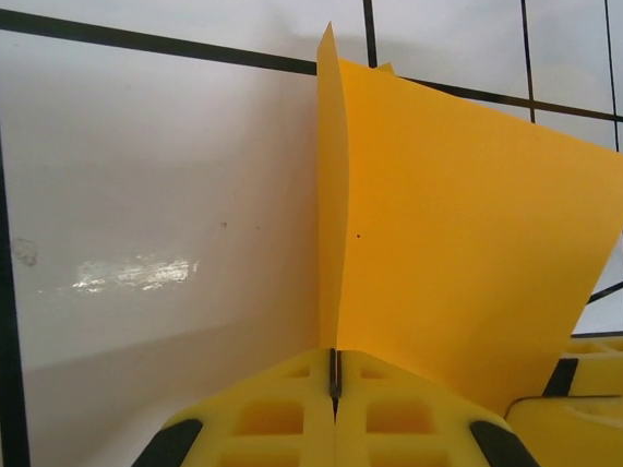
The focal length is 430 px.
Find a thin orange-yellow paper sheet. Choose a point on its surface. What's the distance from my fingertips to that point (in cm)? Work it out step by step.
Where the fingertips would meet: at (336, 372), depth ≈ 9.4 cm
Thin orange-yellow paper sheet: at (474, 220), depth ≈ 9.5 cm
Ahead = object depth - fingertip depth = 9.5 - 9.4 = 0.1 cm
Right of the fingertips ≈ 3.0 cm
Down from the fingertips ≈ -3.3 cm
Distance = √(ahead² + right² + down²) = √(0.1² + 3.0² + (-3.3)²) = 4.5 cm
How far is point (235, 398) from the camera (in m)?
0.071
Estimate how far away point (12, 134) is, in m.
0.081
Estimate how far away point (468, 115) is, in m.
0.095
